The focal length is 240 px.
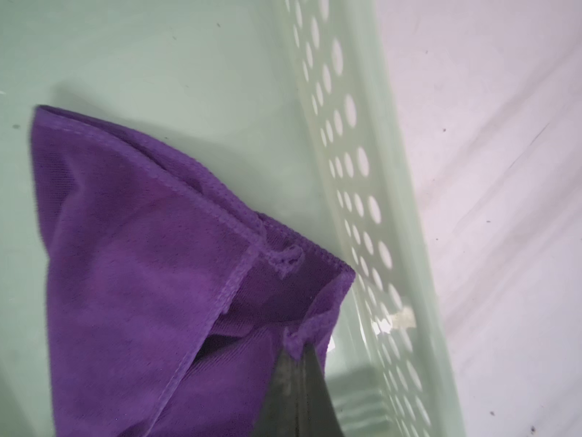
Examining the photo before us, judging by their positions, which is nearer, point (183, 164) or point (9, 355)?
point (183, 164)

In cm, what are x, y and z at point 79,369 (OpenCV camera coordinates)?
(-11.6, 7.8, 13.9)

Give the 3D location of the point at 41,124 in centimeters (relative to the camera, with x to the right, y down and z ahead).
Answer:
(-12.1, -4.3, 12.4)

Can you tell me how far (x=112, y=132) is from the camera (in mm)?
128

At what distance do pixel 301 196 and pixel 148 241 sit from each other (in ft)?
0.272

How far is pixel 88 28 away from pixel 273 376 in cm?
18.0

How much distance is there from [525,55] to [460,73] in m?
0.037

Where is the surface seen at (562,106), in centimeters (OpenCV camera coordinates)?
(15.5, -5.9, 13.4)

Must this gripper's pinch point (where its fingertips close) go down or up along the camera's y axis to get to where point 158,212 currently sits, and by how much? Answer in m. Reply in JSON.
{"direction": "up", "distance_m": 0.054}

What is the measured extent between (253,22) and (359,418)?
0.236 m

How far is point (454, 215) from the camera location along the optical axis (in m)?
0.144

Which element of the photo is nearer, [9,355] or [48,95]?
[48,95]

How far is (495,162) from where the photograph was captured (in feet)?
0.457

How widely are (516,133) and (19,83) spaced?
27.8 centimetres

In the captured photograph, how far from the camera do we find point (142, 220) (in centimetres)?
12.6

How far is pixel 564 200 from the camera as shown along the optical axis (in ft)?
0.464

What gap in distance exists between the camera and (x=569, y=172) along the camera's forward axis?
139mm

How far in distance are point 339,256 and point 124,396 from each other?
0.143 metres

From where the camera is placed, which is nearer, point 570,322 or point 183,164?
point 183,164

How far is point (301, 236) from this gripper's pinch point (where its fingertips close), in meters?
0.062

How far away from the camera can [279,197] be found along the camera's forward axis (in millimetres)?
144

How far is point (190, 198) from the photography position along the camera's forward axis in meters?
0.126

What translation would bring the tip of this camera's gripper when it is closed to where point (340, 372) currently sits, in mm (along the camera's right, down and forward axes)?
(29, 44, 65)

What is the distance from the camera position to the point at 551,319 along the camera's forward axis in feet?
0.495

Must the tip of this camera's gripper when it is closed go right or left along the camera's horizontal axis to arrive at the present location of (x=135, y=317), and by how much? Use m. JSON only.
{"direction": "left", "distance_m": 0.085}
